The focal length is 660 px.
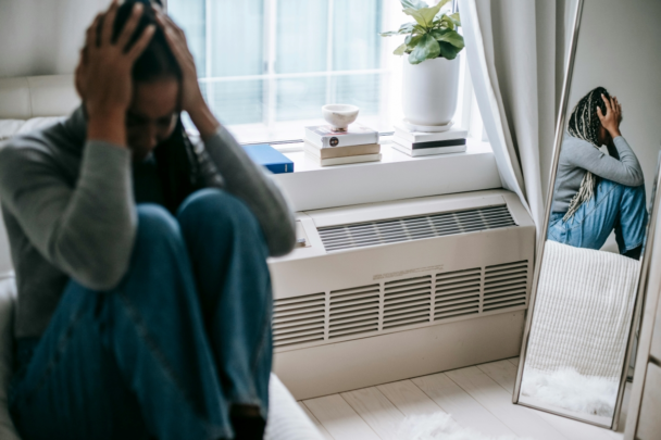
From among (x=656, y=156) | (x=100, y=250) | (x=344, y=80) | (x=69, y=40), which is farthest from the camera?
(x=344, y=80)

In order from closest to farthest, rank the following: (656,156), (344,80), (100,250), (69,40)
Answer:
(100,250) → (69,40) → (656,156) → (344,80)

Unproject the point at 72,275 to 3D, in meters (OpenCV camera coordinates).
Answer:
(-0.29, 0.06, 0.73)

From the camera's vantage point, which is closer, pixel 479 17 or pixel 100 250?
pixel 100 250

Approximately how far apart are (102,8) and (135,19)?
81 cm

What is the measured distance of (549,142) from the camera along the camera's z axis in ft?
6.97

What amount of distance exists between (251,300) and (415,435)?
117 centimetres

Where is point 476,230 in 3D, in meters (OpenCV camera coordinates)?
(0.46, 0.03, 2.07)

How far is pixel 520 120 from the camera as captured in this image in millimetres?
2043

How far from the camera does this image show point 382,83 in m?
2.40

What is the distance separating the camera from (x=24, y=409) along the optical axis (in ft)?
2.94

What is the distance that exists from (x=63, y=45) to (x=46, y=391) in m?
0.91

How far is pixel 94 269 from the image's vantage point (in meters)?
0.71

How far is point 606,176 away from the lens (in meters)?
1.83

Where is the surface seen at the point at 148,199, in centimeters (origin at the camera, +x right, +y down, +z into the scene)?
(-23, -3, 83)

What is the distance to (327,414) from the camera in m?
1.93

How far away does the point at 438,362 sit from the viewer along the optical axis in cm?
216

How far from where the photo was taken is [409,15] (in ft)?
7.25

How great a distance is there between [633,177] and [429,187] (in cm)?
61

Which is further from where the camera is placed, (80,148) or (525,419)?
(525,419)

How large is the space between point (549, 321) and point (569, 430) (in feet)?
1.03

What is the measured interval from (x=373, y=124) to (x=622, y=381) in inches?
47.1
